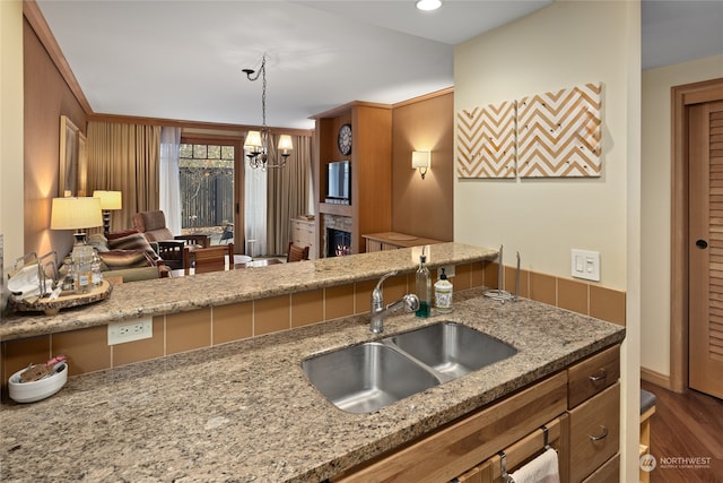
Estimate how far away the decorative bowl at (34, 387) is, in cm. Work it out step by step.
Endpoints: (8, 389), (67, 378)
Actual size ≈ 14.8 cm
Apparent size = √((67 − 8)² + (389 − 378)²) = 60 px
Focal length ≈ 400 px
Distance = focal length × actual size / apparent size = 400 × 14.8 / 60 = 98.7 cm
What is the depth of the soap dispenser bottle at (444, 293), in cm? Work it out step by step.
Endpoints: (443, 267), (443, 313)
Actual size ≈ 19.2 cm
Apparent size = 313 − 267 = 46 px
Distance = focal length × actual size / apparent size = 400 × 19.2 / 46 = 167.0 cm
